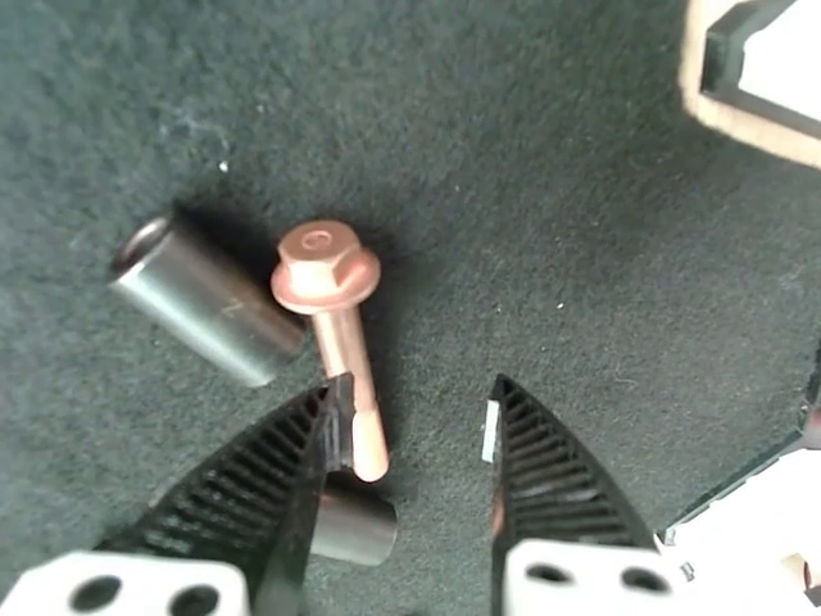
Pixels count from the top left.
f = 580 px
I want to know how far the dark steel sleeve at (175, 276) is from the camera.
Looks like 4.3 in.
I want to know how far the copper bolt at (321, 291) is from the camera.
Looks like 4.6 in.
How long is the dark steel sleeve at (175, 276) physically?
1.5 in end to end.
